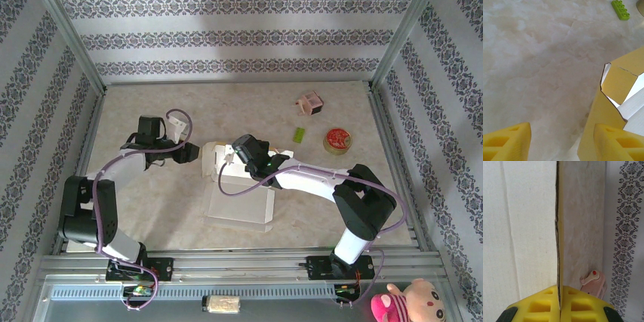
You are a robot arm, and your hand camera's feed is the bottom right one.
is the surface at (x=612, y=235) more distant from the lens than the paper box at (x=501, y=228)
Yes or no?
Yes.
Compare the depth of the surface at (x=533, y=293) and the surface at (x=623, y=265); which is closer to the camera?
The surface at (x=533, y=293).
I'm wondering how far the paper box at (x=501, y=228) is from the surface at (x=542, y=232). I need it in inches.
3.0 inches.
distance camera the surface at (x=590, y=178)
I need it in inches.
13.2 inches.
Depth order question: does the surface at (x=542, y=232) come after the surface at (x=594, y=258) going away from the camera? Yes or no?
No.
